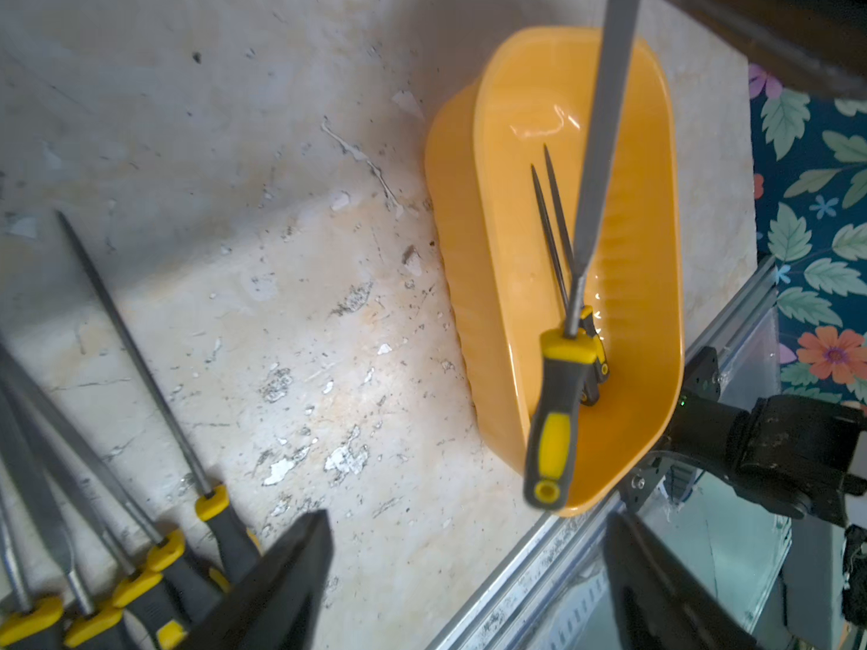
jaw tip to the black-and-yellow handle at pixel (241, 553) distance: 14.0 cm.
